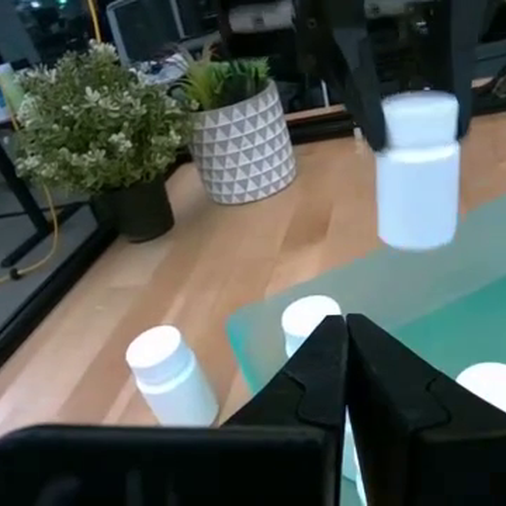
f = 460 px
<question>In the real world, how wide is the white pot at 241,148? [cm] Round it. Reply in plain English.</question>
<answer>It measures about 12 cm.</answer>
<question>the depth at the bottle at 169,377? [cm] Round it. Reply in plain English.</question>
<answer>Its depth is about 27 cm.</answer>
